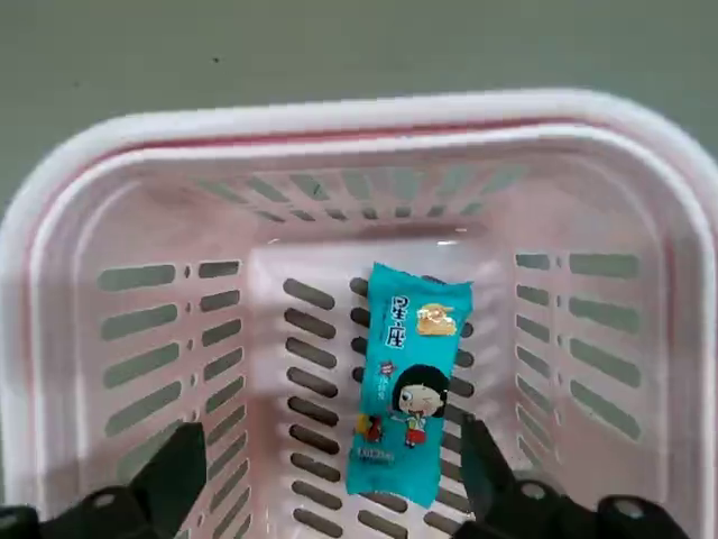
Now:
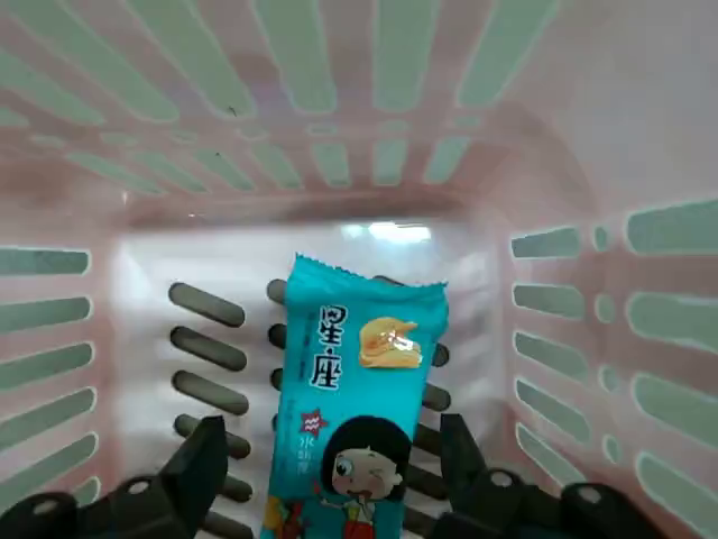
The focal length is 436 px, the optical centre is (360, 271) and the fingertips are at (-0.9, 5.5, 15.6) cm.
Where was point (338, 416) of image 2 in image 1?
[403, 365]
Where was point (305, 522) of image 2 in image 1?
[382, 429]
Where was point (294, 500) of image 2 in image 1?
[375, 416]
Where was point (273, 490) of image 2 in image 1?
[362, 409]
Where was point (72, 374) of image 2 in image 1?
[232, 338]
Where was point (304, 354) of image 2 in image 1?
[382, 325]
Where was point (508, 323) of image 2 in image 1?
[512, 309]
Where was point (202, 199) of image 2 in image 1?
[307, 225]
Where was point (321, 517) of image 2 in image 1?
[392, 426]
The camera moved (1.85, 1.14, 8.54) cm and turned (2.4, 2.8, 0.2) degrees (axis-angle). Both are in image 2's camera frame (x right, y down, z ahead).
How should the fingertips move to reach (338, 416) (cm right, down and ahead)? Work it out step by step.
Same point in image 1: (403, 365)
Lens distortion: small
Without the rotation = (403, 365) rotated by (-2.4, -2.8, -0.2) degrees = (382, 384)
Shift in x = 382 - 338 = 44 px
Pixels from centre = 382 - 360 = 22 px
Depth = (focal length * move right - pixels from centre * move ahead) / shift = (436 * 1.85 - 22 * 8.54) / 44 = (806.6 - 187.88) / 44 = 618.72 / 44 = 14.1 cm
Right of the camera = (x - centre x) * depth / focal length = (338 - 360) * 14.1 / 436 = -0.7 cm
Down from the camera = (y - centre y) * depth / focal length = (416 - 271) * 14.1 / 436 = 4.7 cm
From the fingertips = (right, down, depth) - fingertips = (-0.7, 4.7, 14.1) - (-0.9, 5.5, 15.6) = (0.2, -0.8, -1.5) cm
Between the fingers? yes
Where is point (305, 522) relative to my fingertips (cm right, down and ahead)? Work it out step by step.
Same point in image 1: (382, 429)
Lens distortion: small
Without the rotation = (382, 429) rotated by (-2.4, -2.8, -0.2) degrees = (361, 450)
Shift in y = 450 - 522 = -72 px
Pixels from centre = 450 - 271 = 179 px
Depth = (focal length * move down - pixels from centre * move ahead) / shift = (436 * 1.14 - 179 * 8.54) / (-72) = (497.04 - 1528.66) / (-72) = -1031.62 / (-72) = 14.3 cm
Right of the camera = (x - centre x) * depth / focal length = (305 - 360) * 14.3 / 436 = -1.8 cm
Down from the camera = (y - centre y) * depth / focal length = (522 - 271) * 14.3 / 436 = 8.2 cm
From the fingertips = (right, down, depth) - fingertips = (-1.8, 8.2, 14.3) - (-0.9, 5.5, 15.6) = (-0.9, 2.7, -1.3) cm
Between the fingers? no
